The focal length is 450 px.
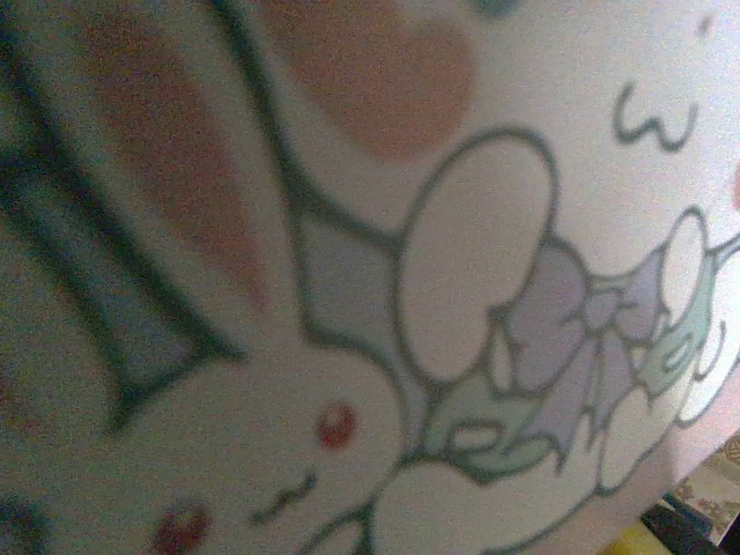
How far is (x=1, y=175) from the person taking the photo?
2.2 cm
